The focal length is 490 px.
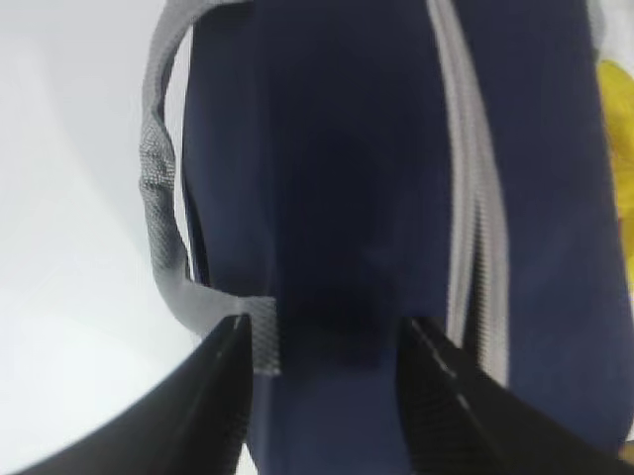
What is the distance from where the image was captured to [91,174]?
1.245 ft

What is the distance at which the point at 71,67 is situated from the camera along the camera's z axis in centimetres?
37.2

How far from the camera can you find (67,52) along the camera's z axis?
370 millimetres

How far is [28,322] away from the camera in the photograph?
374 mm

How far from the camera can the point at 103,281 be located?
385 millimetres

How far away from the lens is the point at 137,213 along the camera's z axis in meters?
0.388

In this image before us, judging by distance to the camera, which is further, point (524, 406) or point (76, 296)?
point (76, 296)

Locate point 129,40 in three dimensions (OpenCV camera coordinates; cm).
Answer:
(-14.3, -13.9, 37.6)

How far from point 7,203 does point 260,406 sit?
0.331m

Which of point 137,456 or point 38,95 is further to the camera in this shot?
point 38,95

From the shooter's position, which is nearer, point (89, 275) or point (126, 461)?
point (126, 461)

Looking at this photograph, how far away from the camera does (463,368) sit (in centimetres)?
9.0

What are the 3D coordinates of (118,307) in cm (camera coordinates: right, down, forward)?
(-15.7, 6.8, 38.8)

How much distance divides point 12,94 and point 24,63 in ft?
0.080

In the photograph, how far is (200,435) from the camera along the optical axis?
75mm

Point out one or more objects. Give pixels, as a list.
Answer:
- zipper (475,248)
- grey handle (163,219)

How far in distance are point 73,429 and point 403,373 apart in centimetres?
36.6
